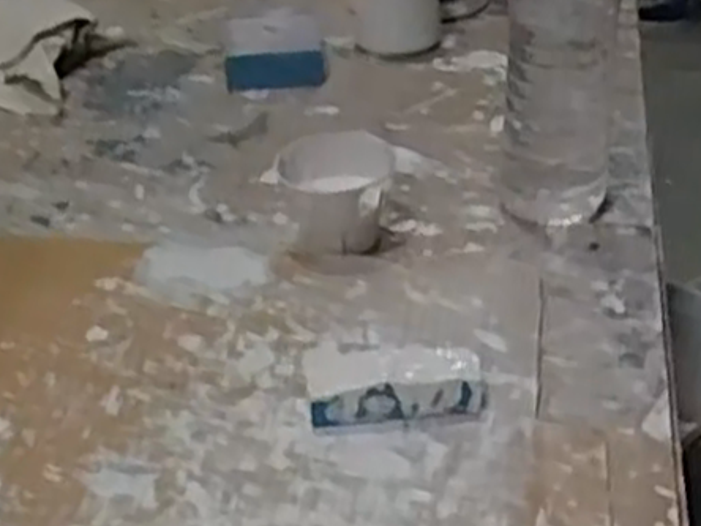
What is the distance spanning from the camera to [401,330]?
541 mm

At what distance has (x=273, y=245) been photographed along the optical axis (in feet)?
2.014

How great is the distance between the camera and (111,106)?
2.567 feet

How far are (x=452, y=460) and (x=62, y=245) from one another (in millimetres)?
269

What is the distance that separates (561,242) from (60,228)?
0.915 feet

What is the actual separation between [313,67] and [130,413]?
14.23 inches

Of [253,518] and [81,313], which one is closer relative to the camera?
[253,518]

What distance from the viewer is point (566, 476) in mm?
462

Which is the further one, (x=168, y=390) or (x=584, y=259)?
(x=584, y=259)

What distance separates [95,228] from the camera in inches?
25.31

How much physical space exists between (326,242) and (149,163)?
0.530ft

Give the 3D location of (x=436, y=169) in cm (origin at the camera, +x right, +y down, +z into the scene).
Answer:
(5.2, -5.6, 68.7)

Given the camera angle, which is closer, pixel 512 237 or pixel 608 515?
pixel 608 515

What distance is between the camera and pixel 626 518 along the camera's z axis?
0.445 meters

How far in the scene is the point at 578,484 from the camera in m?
0.458

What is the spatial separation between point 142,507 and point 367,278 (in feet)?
0.588

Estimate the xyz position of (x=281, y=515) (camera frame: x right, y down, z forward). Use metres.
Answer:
(-0.027, 0.098, 0.448)

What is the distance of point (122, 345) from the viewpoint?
543 millimetres

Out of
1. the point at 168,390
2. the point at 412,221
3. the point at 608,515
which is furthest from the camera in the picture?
the point at 412,221

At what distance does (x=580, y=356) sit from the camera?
0.532 m

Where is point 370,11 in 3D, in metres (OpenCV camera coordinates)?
(0.014, -0.184, 0.835)

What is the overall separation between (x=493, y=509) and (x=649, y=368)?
0.402 feet

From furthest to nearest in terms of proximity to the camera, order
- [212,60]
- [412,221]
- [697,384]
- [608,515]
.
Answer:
[697,384] > [212,60] > [412,221] > [608,515]
